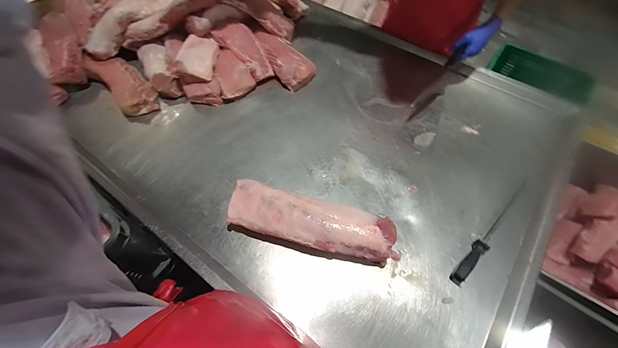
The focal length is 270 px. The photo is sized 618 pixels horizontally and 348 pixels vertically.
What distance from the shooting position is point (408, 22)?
1016 millimetres

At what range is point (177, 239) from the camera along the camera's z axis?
723mm

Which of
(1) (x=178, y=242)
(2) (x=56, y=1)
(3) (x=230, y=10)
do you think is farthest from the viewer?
(2) (x=56, y=1)

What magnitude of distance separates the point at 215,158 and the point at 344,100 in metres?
0.490

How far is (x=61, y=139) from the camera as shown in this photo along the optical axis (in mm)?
256

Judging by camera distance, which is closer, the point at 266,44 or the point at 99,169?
the point at 99,169

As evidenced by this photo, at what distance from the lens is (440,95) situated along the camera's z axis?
3.263ft

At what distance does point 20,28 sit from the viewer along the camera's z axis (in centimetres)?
21.5

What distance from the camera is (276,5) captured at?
3.722 ft

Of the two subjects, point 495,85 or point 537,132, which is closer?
point 537,132

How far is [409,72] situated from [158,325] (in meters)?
1.029

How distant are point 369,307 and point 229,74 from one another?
0.857m

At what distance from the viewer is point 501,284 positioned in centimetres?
66.4

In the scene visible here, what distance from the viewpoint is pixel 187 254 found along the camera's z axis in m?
0.698

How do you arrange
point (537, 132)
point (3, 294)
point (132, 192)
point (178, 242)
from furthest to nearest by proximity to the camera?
point (537, 132) > point (132, 192) > point (178, 242) > point (3, 294)

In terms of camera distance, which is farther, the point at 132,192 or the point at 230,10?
the point at 230,10

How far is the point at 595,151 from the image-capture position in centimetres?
128.2

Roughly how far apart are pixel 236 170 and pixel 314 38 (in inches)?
27.83

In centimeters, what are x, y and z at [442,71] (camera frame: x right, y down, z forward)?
(45.7, -35.1, 92.9)

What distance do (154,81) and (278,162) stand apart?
1.800 ft

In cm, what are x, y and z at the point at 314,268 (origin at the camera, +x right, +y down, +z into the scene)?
(1.4, 24.4, 70.6)

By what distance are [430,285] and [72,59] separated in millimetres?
1345

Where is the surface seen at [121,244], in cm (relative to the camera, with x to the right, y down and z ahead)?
(-40.4, 15.1, 58.6)
